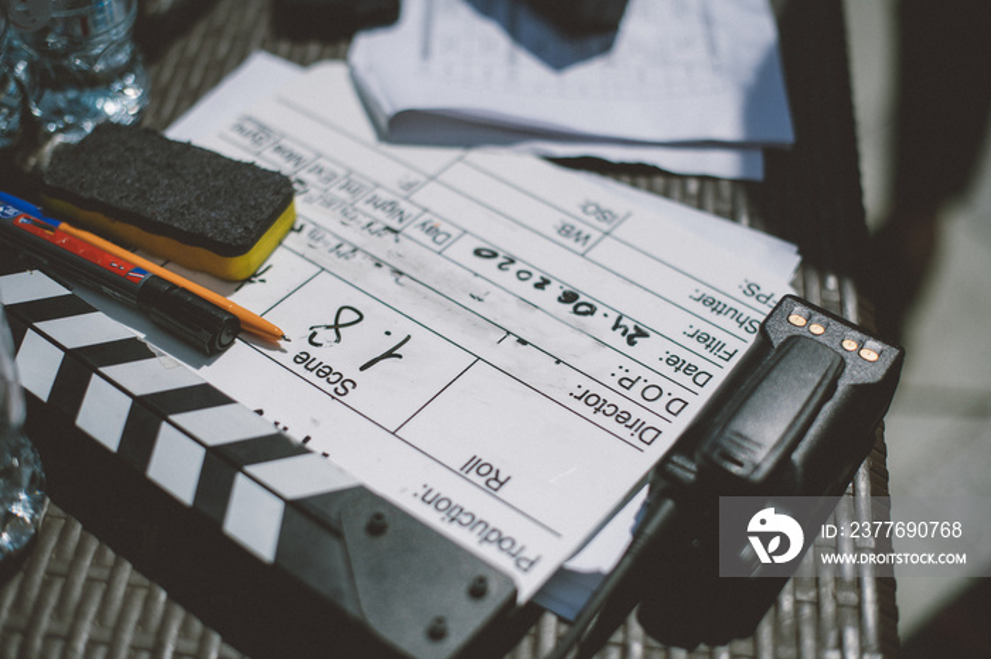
> Check whether the width of the pen cap seen at column 188, row 316 is under 3.5 centimetres.
(A) Yes
(B) No
(A) Yes
> What's the end-to-end length of the yellow sponge?
(A) 10 centimetres
(B) 19 centimetres
(A) 10 centimetres
> How far is the pen cap seen at column 188, row 316 from me, looking through this camera?
(A) 45 centimetres
(B) 124 centimetres
(C) 27 centimetres
(D) 75 centimetres
(A) 45 centimetres
